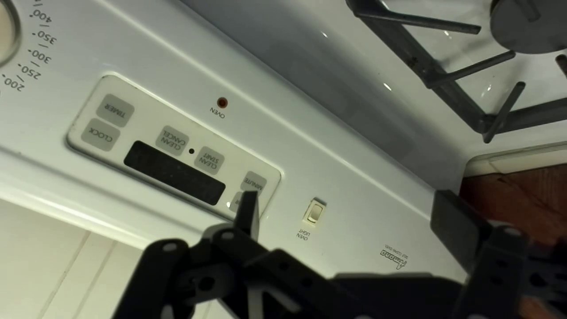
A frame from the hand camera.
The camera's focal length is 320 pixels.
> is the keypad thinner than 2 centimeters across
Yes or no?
No.
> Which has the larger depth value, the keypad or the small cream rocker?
The small cream rocker.
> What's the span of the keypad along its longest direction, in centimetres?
14.4 centimeters.
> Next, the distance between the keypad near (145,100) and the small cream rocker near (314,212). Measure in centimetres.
16.0 centimeters.
